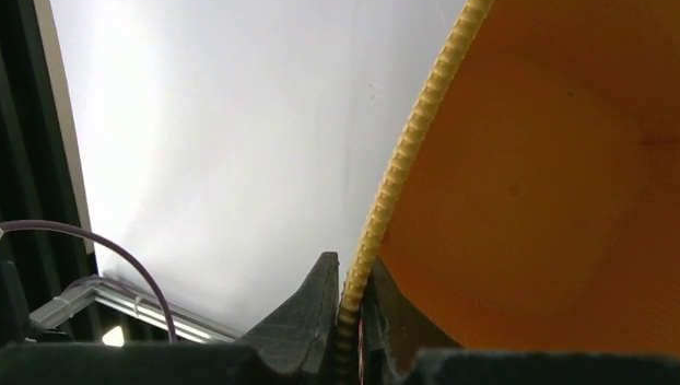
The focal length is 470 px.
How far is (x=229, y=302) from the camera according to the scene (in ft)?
2.500

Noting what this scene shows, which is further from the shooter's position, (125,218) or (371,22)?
(125,218)

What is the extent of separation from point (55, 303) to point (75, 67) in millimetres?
385

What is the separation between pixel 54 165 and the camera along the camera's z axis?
6.100ft

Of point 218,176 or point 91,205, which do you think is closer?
point 218,176

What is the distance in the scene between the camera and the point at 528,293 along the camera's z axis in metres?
0.259

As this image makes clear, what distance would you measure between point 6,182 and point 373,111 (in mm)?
1690

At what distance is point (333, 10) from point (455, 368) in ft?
1.674

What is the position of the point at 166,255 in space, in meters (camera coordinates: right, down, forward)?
(-0.286, 0.104, 0.784)

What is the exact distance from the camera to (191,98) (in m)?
0.631

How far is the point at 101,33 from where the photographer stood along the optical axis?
0.656 m

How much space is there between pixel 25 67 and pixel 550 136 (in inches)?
76.98

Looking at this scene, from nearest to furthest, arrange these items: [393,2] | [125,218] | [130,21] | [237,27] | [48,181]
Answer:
[393,2] → [237,27] → [130,21] → [125,218] → [48,181]

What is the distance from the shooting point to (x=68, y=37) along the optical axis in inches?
27.09

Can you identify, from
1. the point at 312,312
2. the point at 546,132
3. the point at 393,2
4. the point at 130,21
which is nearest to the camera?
the point at 312,312

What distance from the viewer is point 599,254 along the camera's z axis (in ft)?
0.830

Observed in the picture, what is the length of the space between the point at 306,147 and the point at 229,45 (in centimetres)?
15.2

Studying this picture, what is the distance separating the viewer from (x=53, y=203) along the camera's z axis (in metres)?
1.912

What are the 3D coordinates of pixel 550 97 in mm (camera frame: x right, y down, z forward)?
(114, -51, 253)

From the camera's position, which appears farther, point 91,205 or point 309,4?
point 91,205

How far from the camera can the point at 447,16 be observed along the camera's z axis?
45.2 centimetres

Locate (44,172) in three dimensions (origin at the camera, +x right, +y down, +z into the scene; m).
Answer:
(-1.148, -0.078, 1.859)

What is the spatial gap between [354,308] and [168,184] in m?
0.666
